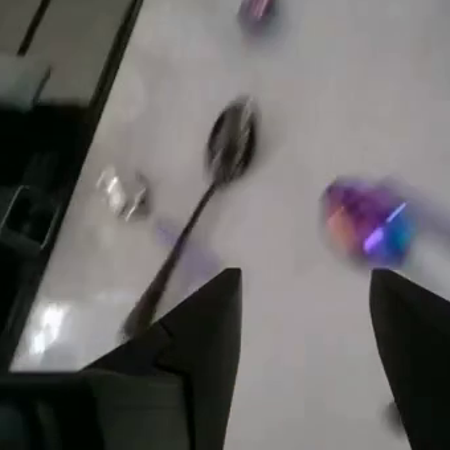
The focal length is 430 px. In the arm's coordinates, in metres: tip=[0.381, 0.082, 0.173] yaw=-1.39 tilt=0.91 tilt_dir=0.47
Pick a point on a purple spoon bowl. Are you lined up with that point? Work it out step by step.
Purple spoon bowl: at (368, 221)
Spot straight below the gripper: (387, 377)
Gap right in the picture: about 0.002 m
Gap up in the picture: about 0.092 m
Picture right, in the arm's axes = (cos(yaw), sin(yaw)) = (cos(-1.39), sin(-1.39)) = (0.180, -0.984)
Picture up, in the arm's axes = (-sin(yaw), cos(yaw)) = (0.984, 0.180)
Move = gap right * picture right + gap up * picture up = 0.002 * (0.180, -0.984) + 0.092 * (0.984, 0.180) = (0.091, 0.015) m
New position = tip + move = (0.381, 0.082) + (0.091, 0.015) = (0.472, 0.097) m
Distance to move = sqrt(0.091^2 + 0.015^2) = 0.092 m
Lined up (within 0.02 m)? 0.092 >= 0.02, so no
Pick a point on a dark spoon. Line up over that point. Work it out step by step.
Dark spoon: at (216, 152)
Spot straight below the gripper: (387, 377)
Gap right in the picture: about -0.108 m
Gap up in the picture: about 0.170 m
Picture right, in the arm's axes = (cos(yaw), sin(yaw)) = (cos(-1.39), sin(-1.39)) = (0.180, -0.984)
Picture up, in the arm's axes = (-sin(yaw), cos(yaw)) = (0.984, 0.180)
Move = gap right * picture right + gap up * picture up = -0.108 * (0.180, -0.984) + 0.170 * (0.984, 0.180) = (0.148, 0.137) m
New position = tip + move = (0.381, 0.082) + (0.148, 0.137) = (0.529, 0.219) m
Distance to move = sqrt(0.148^2 + 0.137^2) = 0.202 m
Lined up before moving (within 0.02 m)? 0.202 >= 0.02, so no
